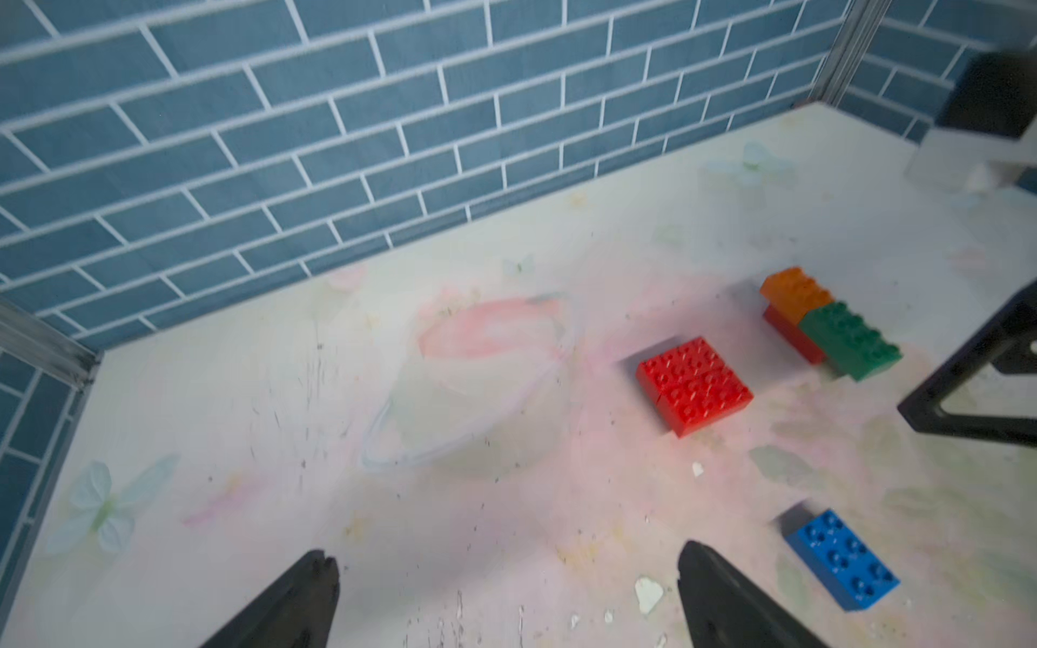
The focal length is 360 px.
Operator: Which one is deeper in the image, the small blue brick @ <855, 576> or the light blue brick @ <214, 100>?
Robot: the light blue brick
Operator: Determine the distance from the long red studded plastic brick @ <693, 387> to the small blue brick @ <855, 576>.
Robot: 5.6 inches
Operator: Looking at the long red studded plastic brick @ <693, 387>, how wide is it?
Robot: 2.6 inches
